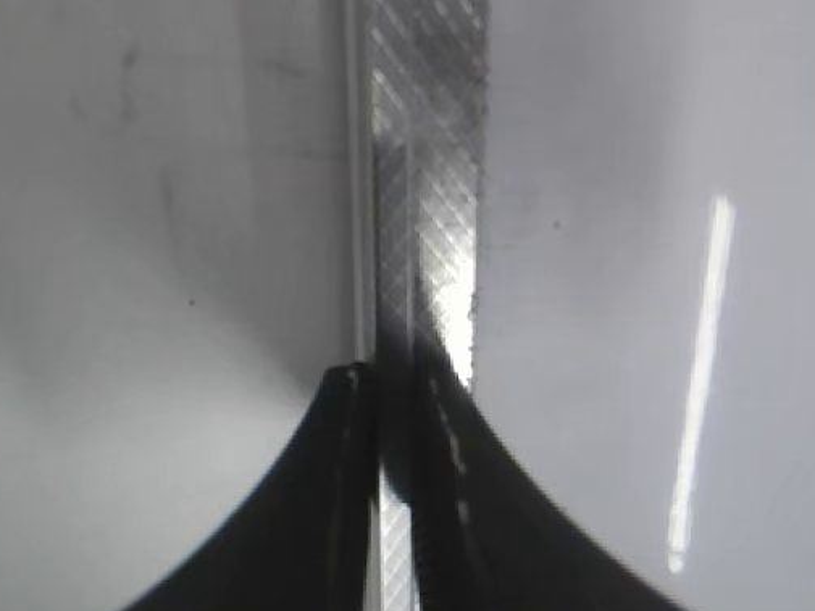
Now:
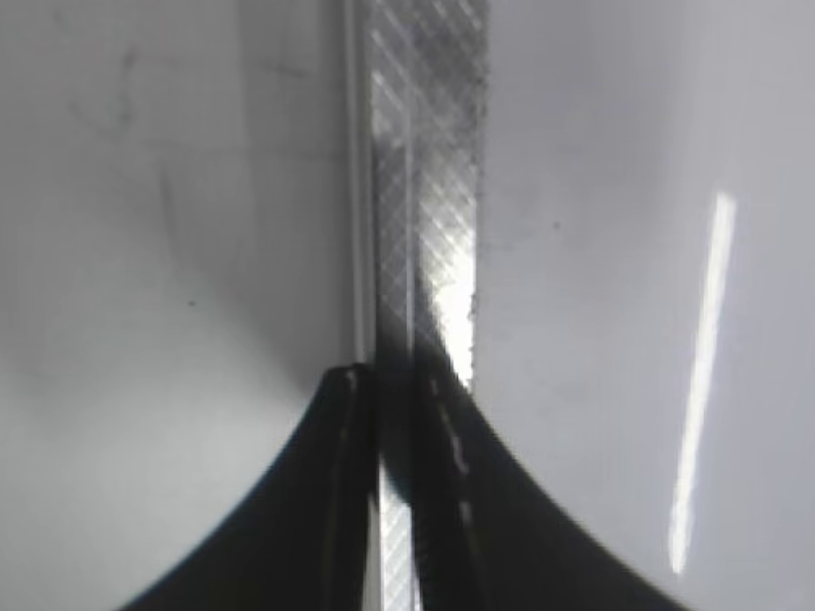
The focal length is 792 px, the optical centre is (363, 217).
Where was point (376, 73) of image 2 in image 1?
[377, 71]
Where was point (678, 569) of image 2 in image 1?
[677, 569]
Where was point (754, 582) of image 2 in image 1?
[752, 582]
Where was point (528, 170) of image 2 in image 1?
[528, 169]
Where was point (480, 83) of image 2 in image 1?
[480, 82]
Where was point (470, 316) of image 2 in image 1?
[470, 315]
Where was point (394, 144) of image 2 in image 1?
[395, 143]
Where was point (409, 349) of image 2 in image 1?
[409, 348]
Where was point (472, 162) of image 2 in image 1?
[472, 160]
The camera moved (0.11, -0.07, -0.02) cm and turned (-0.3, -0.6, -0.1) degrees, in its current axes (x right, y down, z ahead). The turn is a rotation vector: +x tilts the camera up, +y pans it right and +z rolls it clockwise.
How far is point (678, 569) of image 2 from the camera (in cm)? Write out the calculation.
Same point in image 1: (677, 569)
Lens distortion: small
Corrected for the turn = (677, 569) rotated by (0.3, 0.6, 0.1) degrees = (685, 566)
Parallax in x = 685 - 678 = 7 px, too small to triangulate
Depth: about 15.5 cm
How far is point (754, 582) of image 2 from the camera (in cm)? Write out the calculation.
Same point in image 1: (752, 582)
Lens distortion: small
Corrected for the turn = (752, 582) rotated by (0.3, 0.6, 0.1) degrees = (761, 580)
Parallax in x = 761 - 754 = 7 px, too small to triangulate
Depth: about 16.1 cm
